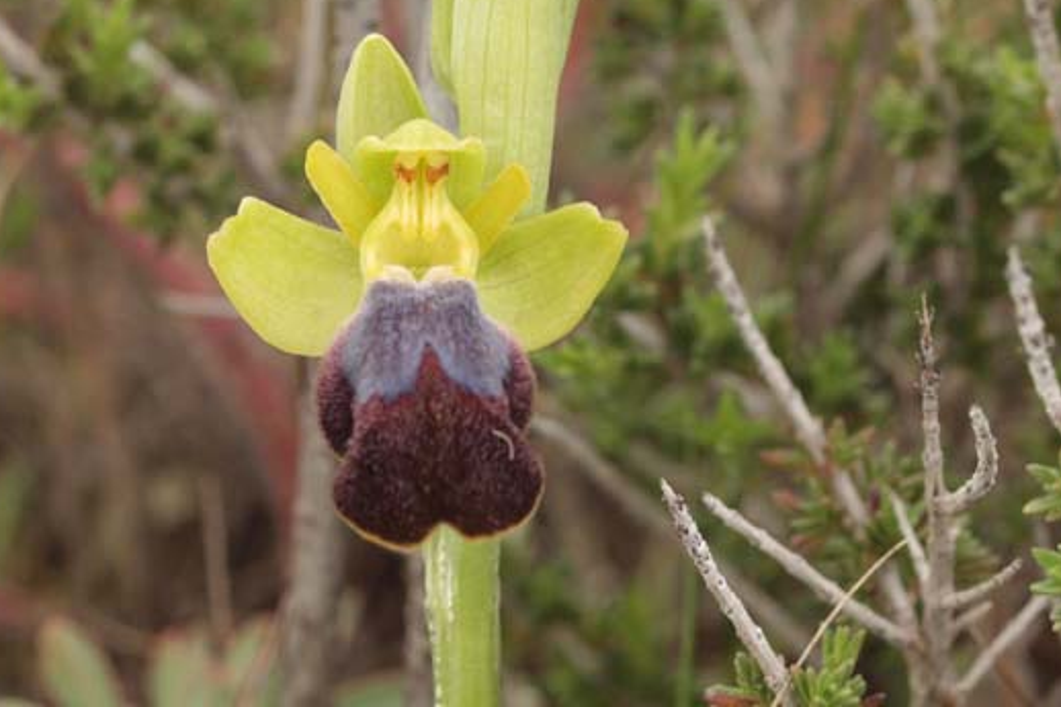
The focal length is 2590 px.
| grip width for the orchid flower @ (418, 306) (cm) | 2 |
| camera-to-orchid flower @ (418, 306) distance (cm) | 15 |
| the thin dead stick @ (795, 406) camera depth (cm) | 17 |
